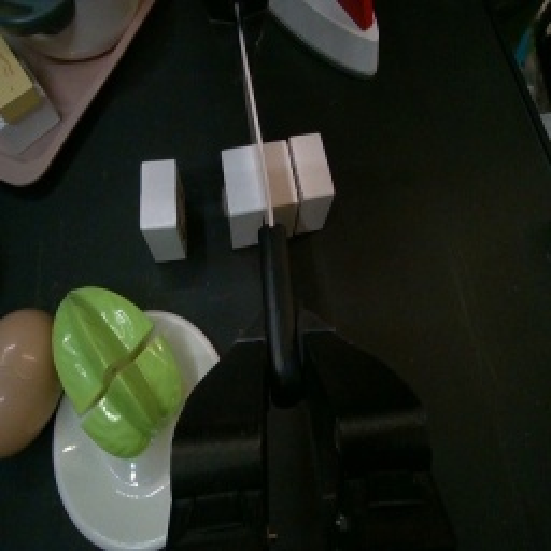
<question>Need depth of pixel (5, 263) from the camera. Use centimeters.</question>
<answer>approximately 20.8 cm</answer>
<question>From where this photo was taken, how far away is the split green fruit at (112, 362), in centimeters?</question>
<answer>approximately 15.9 cm</answer>
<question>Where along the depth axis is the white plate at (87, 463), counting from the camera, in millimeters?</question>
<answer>approximately 175 mm</answer>
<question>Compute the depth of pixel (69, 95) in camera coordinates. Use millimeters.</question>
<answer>approximately 242 mm</answer>
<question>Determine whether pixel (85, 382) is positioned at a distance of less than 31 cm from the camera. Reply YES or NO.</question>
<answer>YES</answer>
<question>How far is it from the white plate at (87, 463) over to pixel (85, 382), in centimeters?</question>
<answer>approximately 4.1 cm</answer>
